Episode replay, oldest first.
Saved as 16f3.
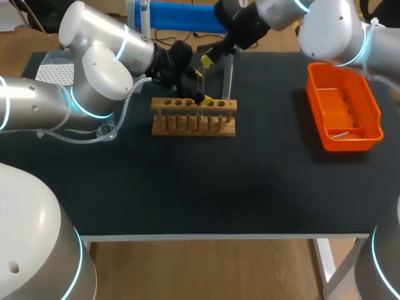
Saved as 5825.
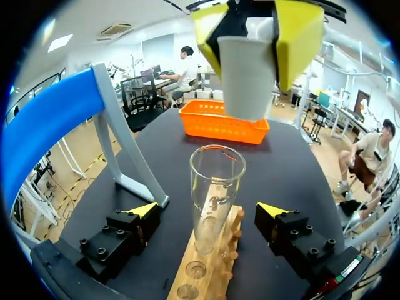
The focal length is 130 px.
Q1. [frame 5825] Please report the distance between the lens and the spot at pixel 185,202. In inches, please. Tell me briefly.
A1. Maybe 10.1 inches.

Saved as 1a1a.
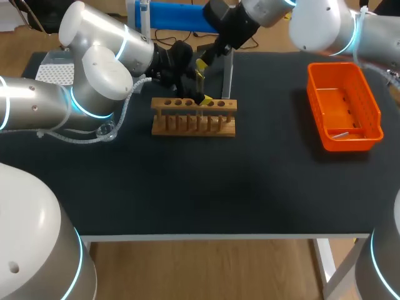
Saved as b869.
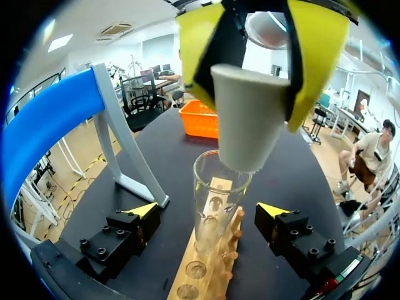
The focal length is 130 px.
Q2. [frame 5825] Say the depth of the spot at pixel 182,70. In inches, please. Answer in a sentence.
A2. The depth is 76.9 inches.

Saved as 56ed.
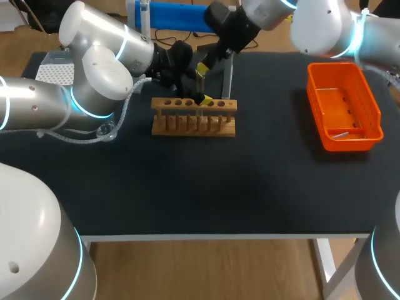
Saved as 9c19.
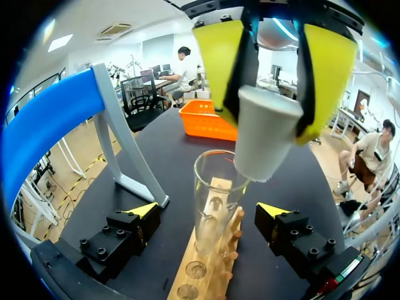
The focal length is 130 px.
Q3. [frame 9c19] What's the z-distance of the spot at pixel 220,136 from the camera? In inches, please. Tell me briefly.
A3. About 16.7 inches.

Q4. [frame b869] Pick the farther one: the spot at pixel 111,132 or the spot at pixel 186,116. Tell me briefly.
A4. Looks like the spot at pixel 111,132.

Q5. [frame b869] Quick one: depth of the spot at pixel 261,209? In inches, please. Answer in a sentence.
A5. Its depth is about 3.6 inches.

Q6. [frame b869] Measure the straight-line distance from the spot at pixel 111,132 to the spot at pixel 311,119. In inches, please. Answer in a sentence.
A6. They're about 199.1 inches apart.

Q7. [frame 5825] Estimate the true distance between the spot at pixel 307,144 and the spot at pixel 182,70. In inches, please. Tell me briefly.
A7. Roughly 89.0 inches.

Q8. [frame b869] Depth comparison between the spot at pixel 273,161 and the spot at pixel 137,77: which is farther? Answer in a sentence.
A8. My answer is the spot at pixel 137,77.

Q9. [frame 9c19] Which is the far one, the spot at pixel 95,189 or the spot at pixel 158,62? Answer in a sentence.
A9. The more distant is the spot at pixel 158,62.

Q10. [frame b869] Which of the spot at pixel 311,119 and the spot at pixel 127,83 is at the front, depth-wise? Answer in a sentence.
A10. The spot at pixel 127,83 is in front.

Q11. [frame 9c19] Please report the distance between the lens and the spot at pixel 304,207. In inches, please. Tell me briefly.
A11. Roughly 9.2 inches.

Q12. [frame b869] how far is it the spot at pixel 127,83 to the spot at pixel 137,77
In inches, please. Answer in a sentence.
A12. The distance is about 5.9 inches.

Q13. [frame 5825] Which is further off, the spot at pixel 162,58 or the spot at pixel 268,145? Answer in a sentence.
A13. The farther one is the spot at pixel 162,58.

